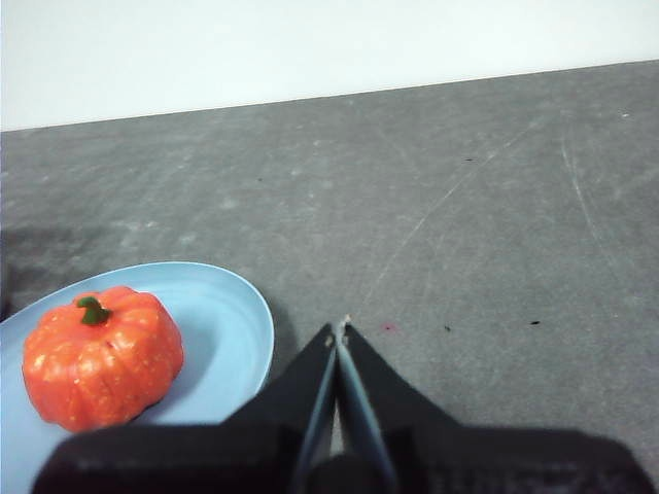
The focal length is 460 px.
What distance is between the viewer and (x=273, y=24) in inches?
26.87

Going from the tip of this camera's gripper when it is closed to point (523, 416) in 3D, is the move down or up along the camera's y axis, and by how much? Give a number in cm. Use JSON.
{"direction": "down", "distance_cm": 6.0}

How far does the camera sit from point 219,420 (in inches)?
9.93

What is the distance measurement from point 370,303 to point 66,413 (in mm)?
185

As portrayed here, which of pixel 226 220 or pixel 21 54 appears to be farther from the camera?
pixel 21 54

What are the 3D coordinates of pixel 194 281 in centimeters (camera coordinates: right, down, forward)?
(-10.5, 2.6, 34.0)

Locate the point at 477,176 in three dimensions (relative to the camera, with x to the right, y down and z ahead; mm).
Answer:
(134, -67, 447)

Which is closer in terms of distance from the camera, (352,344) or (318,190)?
(352,344)

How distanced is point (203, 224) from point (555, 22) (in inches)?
22.60

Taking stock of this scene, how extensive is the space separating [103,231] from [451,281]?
332 millimetres

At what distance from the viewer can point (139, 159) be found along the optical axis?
601mm

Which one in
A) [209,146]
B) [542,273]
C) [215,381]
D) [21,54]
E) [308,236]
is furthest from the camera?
[21,54]

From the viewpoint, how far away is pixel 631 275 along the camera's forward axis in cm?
30.7

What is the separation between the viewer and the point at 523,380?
0.827 feet

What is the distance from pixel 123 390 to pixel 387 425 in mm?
198

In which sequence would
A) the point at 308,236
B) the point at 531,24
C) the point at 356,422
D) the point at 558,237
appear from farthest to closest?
the point at 531,24 → the point at 308,236 → the point at 558,237 → the point at 356,422

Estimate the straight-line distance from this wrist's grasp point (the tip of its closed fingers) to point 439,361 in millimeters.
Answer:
154

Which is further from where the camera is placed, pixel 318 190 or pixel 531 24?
pixel 531 24

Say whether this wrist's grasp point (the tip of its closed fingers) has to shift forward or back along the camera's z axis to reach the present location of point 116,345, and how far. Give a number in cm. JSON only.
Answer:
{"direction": "forward", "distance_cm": 10.1}

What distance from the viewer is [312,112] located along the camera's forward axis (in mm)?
672

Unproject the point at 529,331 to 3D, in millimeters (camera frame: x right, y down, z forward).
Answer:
(115, 52, 279)

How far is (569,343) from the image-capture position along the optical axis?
0.880ft

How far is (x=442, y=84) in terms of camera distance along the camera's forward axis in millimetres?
705

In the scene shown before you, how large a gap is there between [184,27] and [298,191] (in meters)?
0.391

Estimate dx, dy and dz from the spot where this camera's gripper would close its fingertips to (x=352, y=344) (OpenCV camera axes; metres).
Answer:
(0.004, -0.002, -0.020)

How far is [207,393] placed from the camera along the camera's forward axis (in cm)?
26.9

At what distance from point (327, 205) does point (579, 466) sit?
0.393m
